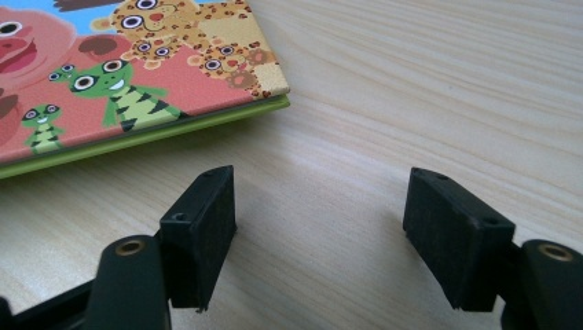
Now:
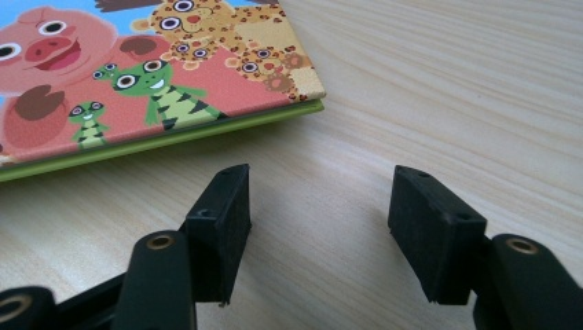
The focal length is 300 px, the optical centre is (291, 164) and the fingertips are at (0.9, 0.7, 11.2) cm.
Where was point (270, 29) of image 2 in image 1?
[234, 25]
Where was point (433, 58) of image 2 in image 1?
[406, 50]
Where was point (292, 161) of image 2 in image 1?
[262, 158]
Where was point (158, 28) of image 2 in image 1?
[120, 27]
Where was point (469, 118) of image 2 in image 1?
[441, 110]
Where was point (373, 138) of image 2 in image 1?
[344, 132]
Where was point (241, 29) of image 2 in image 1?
[205, 26]
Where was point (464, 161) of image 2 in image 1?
[435, 153]
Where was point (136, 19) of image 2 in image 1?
[97, 19]
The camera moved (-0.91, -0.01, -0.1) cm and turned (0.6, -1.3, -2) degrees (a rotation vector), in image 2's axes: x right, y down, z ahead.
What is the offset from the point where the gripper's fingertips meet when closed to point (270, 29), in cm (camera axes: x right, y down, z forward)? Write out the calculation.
In image 1: (234, 25)
Lens distortion: small
With the camera's turn undone = (234, 25) rotated by (-0.6, 1.3, 2) degrees = (246, 28)
Shift in x = 246 − 270 = -24 px
Pixels from centre = 246 − 291 = -45 px
Depth = (focal length × move right − pixels from centre × move ahead) / shift = (300 × (-0.91) − (-45) × (-0.1)) / (-24) = (-273 − 4.5) / (-24) = -277.5 / (-24) = 11.6 cm
Right of the camera = (x − centre x) × depth / focal length = (270 − 291) × 11.6 / 300 = -0.8 cm
Down from the camera = (y − centre y) × depth / focal length = (29 − 164) × 11.6 / 300 = -5.2 cm
Offset = (right, down, depth) − fingertips = (-0.8, -5.2, 11.6) − (0.9, 0.7, 11.2) = (-1.7, -5.9, 0.4) cm
Between the fingers? no
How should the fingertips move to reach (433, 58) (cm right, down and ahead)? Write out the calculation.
In image 1: (406, 50)
Lens distortion: small
With the camera's turn undone = (406, 50) rotated by (-0.6, 1.3, 2) degrees = (417, 57)
Shift in x = 417 − 433 = -16 px
Pixels from centre = 417 − 291 = 126 px
Depth = (focal length × move right − pixels from centre × move ahead) / shift = (300 × (-0.91) − 126 × (-0.1)) / (-16) = (-273 − (-12.6)) / (-16) = -260.4 / (-16) = 16.3 cm
Right of the camera ≈ 7.8 cm
Down from the camera ≈ -5.8 cm
Offset = (right, down, depth) − fingertips = (7.8, -5.8, 16.3) − (0.9, 0.7, 11.2) = (6.9, -6.5, 5.1) cm
Between the fingers? no
